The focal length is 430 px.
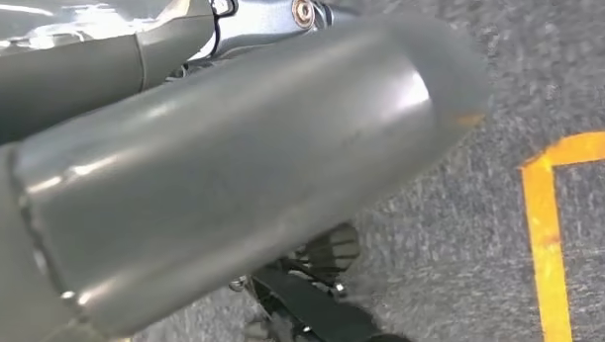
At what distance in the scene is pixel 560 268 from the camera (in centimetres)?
53.2

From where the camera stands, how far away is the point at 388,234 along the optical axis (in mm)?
538

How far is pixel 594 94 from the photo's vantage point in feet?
1.600

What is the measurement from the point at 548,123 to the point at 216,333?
0.496 meters

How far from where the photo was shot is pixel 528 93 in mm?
492

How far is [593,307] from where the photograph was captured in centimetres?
54.0

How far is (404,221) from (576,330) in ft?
0.853

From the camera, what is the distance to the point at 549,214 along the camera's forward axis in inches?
20.46

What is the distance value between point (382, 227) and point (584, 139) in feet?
0.825

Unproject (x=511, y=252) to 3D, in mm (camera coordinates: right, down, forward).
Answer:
(256, 100, 533)

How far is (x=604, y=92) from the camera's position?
1.596 feet

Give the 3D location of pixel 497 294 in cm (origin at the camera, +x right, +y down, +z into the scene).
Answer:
(24.5, 15.5, 54.4)

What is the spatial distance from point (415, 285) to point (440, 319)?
0.058 metres

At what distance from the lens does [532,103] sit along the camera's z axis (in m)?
0.494

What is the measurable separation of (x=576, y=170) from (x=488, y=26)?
19.9 centimetres

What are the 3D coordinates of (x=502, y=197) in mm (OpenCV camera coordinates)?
(239, 31, 519)

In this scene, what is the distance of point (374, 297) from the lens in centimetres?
55.6
